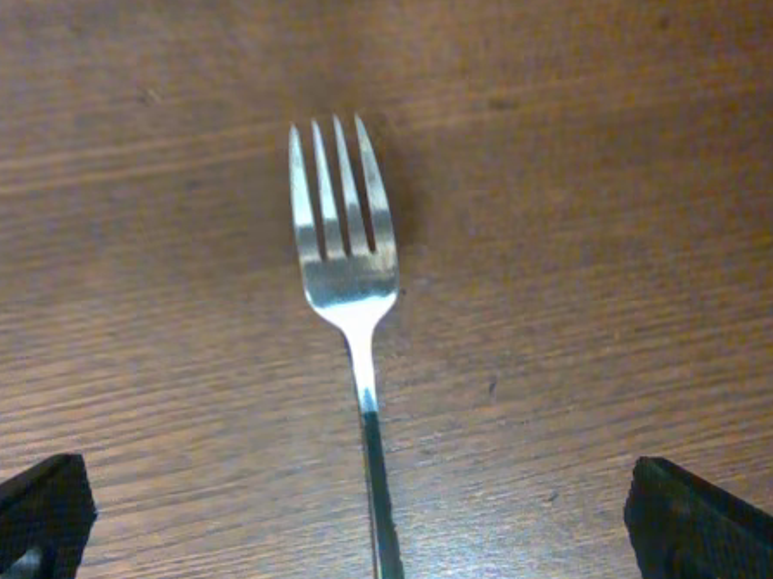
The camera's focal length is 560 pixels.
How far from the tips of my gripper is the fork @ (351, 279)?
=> 2.6 inches
